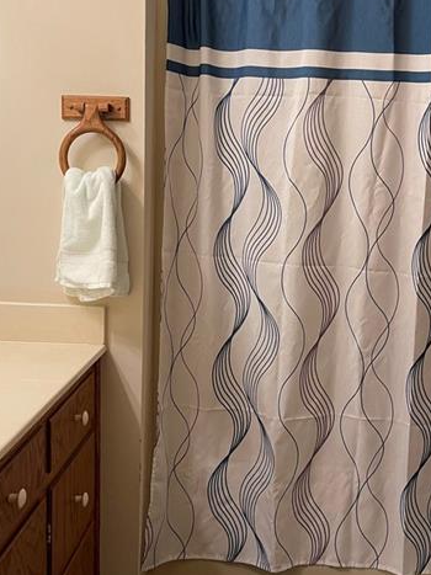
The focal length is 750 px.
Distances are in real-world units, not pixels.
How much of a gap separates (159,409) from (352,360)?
0.59 meters

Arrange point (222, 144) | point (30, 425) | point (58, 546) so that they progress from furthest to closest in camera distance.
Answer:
point (222, 144) > point (58, 546) > point (30, 425)

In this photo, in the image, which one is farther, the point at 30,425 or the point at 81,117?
the point at 81,117

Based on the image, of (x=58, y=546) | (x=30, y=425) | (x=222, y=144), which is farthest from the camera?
(x=222, y=144)

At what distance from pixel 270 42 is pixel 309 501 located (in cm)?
136

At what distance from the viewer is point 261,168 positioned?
2.11 meters

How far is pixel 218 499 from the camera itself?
7.55 ft

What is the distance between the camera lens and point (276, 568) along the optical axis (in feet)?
7.55

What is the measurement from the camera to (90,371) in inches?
78.7

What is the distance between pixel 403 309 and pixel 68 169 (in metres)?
1.01

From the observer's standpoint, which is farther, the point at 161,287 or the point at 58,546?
the point at 161,287

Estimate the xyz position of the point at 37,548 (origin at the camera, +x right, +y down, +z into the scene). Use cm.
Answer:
(-37, 55, 164)

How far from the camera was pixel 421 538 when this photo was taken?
89.0 inches

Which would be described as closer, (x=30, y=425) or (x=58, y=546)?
(x=30, y=425)

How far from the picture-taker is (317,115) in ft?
6.76

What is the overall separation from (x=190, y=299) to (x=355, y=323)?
1.60 feet

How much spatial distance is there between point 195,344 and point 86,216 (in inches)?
20.4

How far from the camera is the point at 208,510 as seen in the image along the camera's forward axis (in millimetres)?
2309

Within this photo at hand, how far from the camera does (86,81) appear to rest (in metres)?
1.98

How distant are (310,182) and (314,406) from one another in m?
0.66

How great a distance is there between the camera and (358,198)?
2095mm

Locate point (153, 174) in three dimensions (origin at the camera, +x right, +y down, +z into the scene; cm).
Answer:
(-17, -32, 211)

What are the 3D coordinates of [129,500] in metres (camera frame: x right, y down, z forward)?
(-0.24, 0.61, 2.18)
